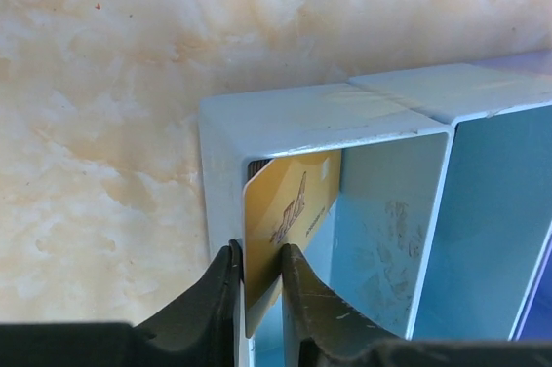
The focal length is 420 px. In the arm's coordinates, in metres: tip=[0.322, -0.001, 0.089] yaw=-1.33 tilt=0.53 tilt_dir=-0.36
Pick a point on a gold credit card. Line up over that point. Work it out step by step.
Gold credit card: pixel (290, 193)
Where the gripper would land: (261, 255)
Gap right in the image: about 0.011 m
Gap up in the image: about 0.020 m
Image right, in the arm's axes = (cos(yaw), sin(yaw)) = (cos(-1.33), sin(-1.33)) = (0.238, -0.971)
Image up, in the arm's axes = (-sin(yaw), cos(yaw)) = (0.971, 0.238)
Move = gap right * image right + gap up * image up = 0.011 * (0.238, -0.971) + 0.020 * (0.971, 0.238) = (0.022, -0.006) m
Target = tip + move = (0.322, -0.001) + (0.022, -0.006) = (0.344, -0.007) m
Distance to move = sqrt(0.022^2 + (-0.006)^2) = 0.023 m
Lined up before the move (within 0.02 m)? 0.023 >= 0.02, so no
